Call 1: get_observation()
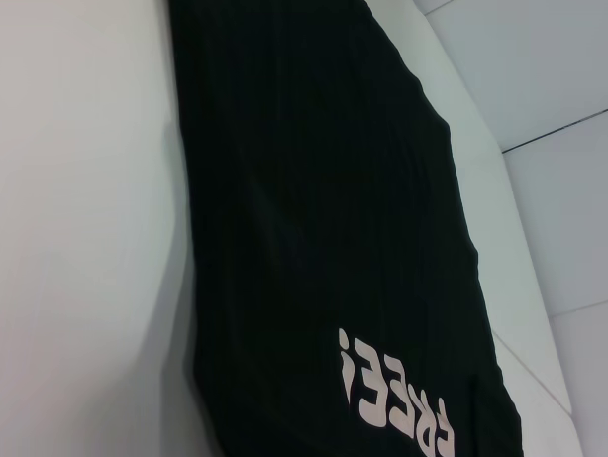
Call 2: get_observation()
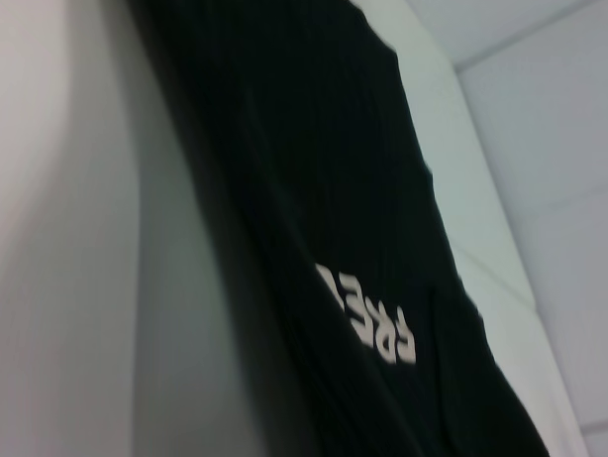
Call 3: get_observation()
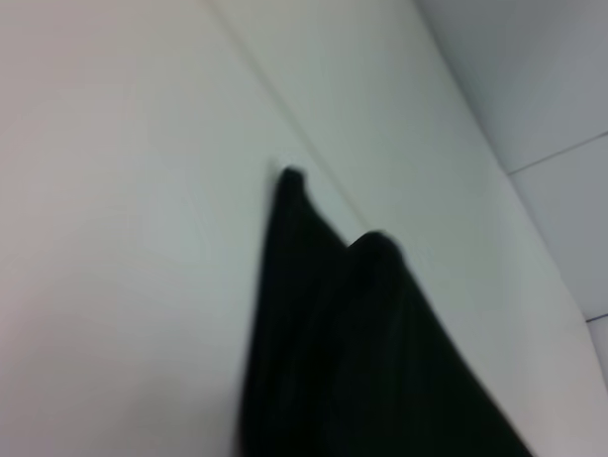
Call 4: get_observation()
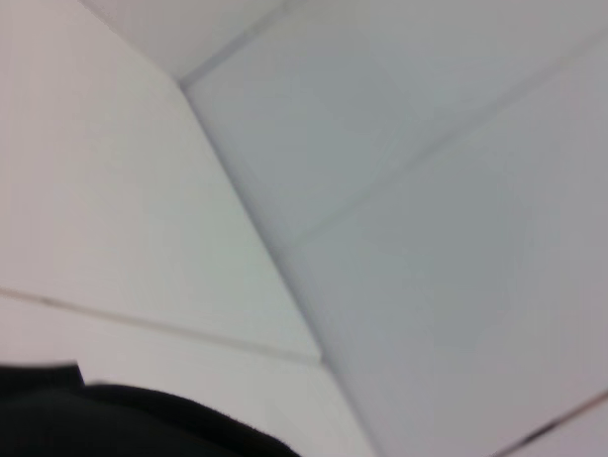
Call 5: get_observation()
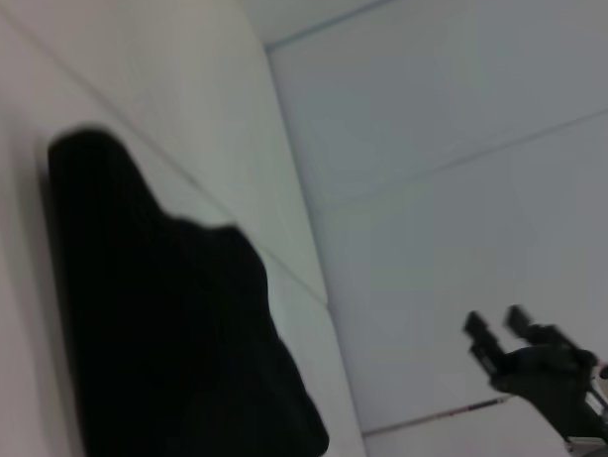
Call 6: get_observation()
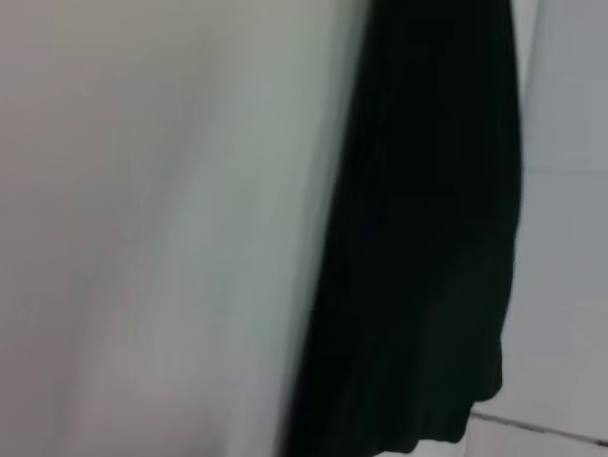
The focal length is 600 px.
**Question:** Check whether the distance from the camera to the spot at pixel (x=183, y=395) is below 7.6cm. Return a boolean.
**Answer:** false

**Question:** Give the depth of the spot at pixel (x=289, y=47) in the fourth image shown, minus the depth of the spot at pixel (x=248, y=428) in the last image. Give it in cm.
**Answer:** 81.4cm

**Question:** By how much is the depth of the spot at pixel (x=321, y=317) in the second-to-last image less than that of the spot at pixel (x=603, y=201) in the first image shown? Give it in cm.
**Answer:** 22.6cm

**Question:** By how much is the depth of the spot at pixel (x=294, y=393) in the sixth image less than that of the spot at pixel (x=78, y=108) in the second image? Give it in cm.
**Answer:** 6.1cm

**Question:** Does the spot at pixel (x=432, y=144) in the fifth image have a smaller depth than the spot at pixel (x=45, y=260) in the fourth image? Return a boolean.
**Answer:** false

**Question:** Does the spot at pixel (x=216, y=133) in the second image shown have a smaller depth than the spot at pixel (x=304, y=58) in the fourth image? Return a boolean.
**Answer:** true

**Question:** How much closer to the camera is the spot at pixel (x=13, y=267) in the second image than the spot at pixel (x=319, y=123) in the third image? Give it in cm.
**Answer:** 14.7cm

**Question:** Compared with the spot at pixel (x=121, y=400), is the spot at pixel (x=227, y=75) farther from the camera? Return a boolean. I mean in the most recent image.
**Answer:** true

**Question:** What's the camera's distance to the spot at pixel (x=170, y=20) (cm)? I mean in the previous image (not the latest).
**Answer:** approx. 65.5cm

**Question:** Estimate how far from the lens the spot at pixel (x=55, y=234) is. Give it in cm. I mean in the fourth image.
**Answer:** approx. 44.1cm

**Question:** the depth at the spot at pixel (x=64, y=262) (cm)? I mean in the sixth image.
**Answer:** approx. 11.1cm

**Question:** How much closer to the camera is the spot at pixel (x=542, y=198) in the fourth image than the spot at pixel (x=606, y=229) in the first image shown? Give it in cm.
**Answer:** 31.2cm

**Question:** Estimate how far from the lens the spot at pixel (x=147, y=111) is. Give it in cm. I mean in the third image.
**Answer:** approx. 22.3cm

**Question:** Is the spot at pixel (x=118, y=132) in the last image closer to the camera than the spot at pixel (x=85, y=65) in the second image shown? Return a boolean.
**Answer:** true

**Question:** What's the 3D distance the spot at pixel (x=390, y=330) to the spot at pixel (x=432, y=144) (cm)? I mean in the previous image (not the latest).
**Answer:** approx. 32.8cm

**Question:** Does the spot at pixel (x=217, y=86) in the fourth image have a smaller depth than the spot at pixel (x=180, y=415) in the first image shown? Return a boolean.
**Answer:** false

